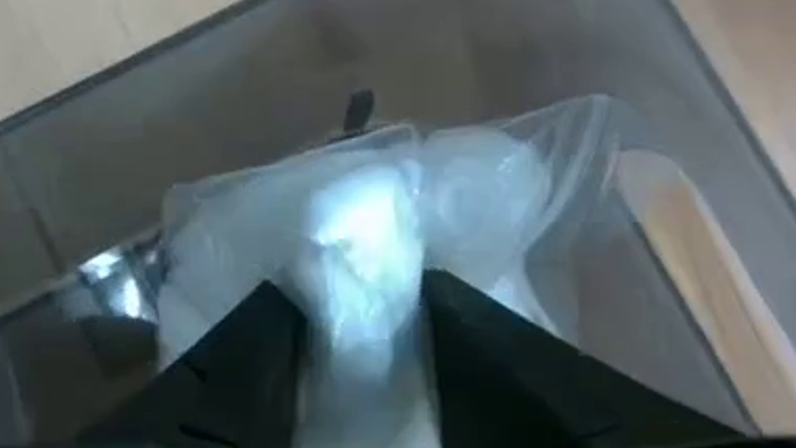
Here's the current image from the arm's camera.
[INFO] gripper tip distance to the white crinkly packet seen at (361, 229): 0.8 in
